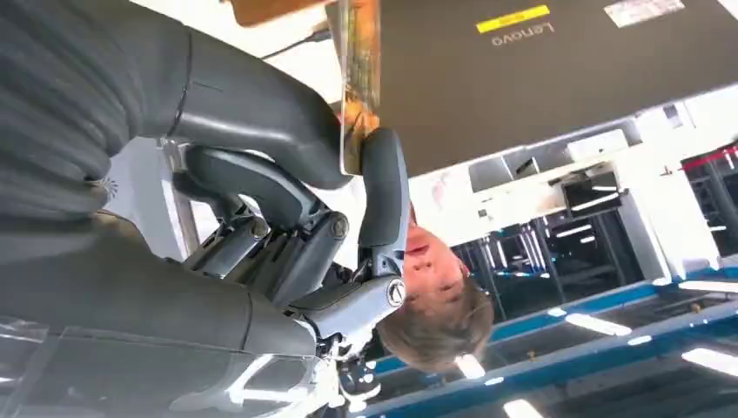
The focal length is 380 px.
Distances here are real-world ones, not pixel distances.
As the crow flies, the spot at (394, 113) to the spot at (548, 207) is 2.80m.
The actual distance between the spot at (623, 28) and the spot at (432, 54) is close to 0.18m.
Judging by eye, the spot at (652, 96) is 0.32m from the camera.
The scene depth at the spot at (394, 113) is 0.35m.
